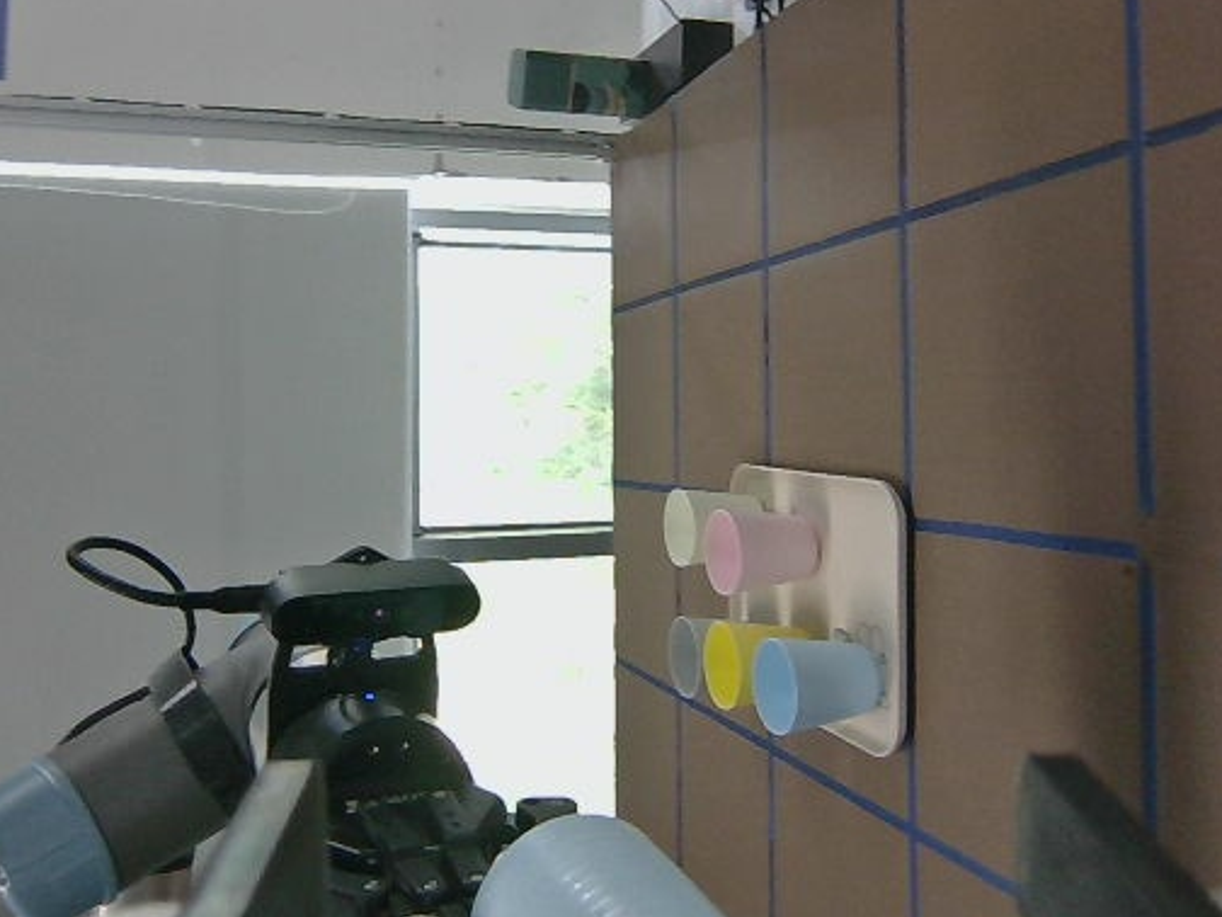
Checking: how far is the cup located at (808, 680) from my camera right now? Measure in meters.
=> 0.872
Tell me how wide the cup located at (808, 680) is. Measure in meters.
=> 0.065
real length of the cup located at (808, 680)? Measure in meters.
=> 0.100
